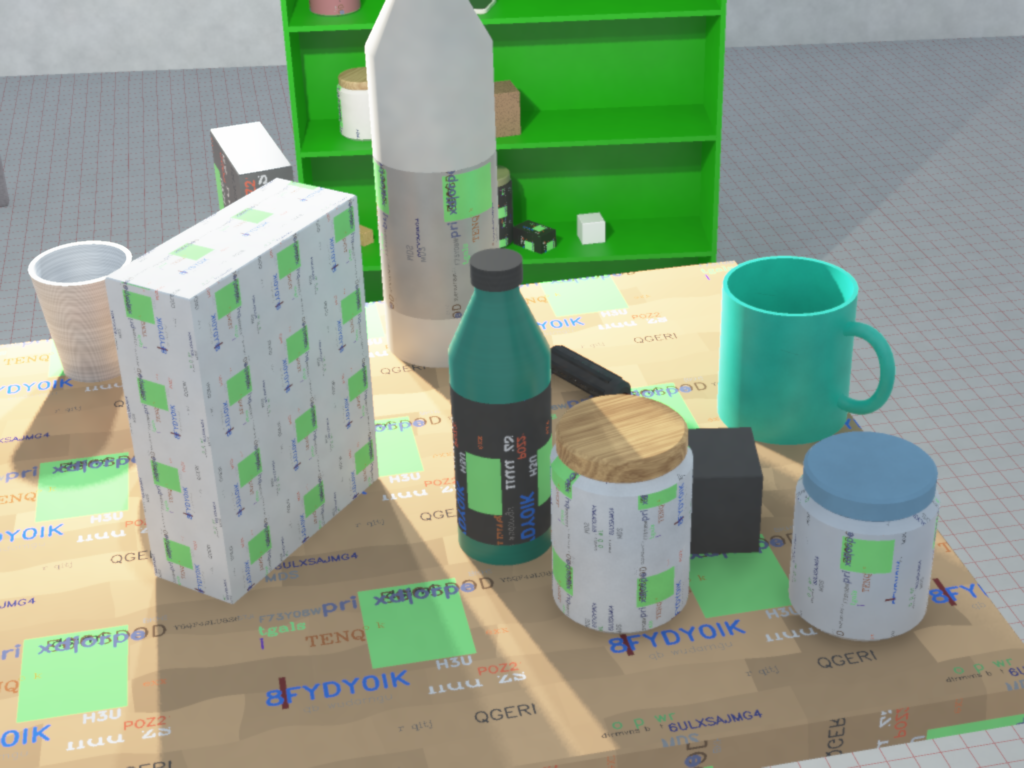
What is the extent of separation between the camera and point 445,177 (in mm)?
1124

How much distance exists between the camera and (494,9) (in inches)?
106.27

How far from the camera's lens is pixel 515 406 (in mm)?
929

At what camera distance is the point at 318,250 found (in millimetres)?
949

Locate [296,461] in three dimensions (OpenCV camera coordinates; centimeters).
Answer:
(-13.1, 4.7, 98.0)

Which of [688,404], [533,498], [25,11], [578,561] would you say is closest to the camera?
[578,561]

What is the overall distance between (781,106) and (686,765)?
11.367 ft

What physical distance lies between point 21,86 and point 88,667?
3821mm

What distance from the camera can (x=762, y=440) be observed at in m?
1.096

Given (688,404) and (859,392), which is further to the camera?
(859,392)

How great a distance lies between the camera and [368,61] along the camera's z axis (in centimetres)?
111.1

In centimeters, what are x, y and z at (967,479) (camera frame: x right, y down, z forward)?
(74.3, 15.6, 264.1)

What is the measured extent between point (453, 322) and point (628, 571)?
340 mm

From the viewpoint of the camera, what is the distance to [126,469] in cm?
108.9

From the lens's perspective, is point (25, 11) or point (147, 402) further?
point (25, 11)

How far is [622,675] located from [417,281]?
1.254ft

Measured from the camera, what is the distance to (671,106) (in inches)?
114.21
